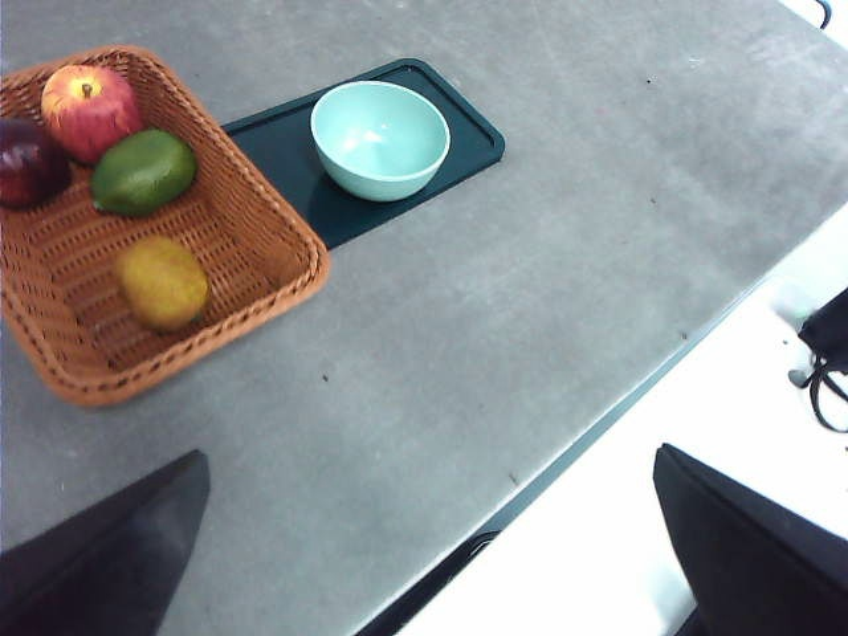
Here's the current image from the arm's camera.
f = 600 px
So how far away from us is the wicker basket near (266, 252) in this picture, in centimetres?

I'd say 46.6 cm.

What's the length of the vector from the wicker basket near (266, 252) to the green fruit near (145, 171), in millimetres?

About 104 mm.

